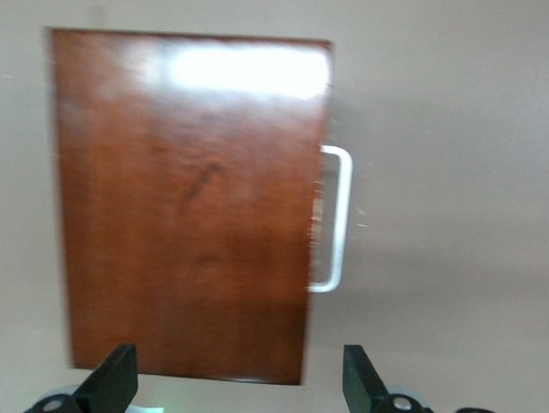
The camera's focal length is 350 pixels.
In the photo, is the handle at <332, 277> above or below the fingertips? above
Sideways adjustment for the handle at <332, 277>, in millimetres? right 99 mm
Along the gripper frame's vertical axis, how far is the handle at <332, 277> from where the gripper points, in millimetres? down 32 mm
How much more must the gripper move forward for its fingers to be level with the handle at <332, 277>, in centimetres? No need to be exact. 28 cm
